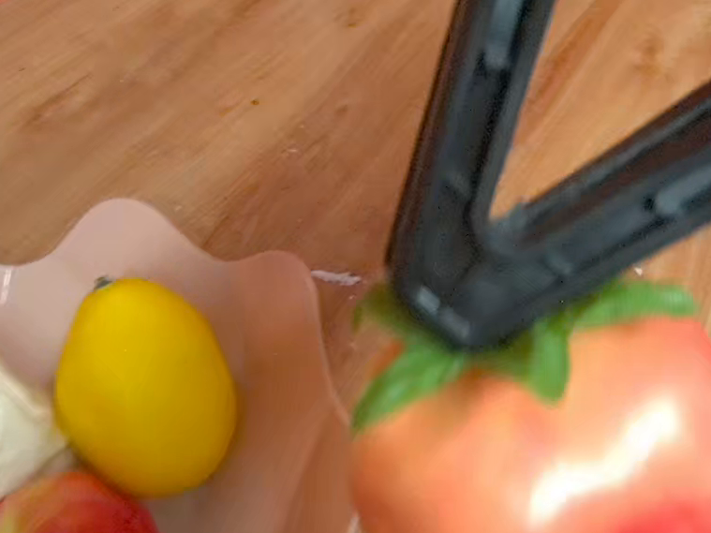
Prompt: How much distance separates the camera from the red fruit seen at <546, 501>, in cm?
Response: 7.4 centimeters

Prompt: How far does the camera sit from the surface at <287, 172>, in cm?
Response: 41.4 centimeters

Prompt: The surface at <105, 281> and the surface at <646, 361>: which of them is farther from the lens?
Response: The surface at <105, 281>

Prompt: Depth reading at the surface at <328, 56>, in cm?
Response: 48.1 centimeters

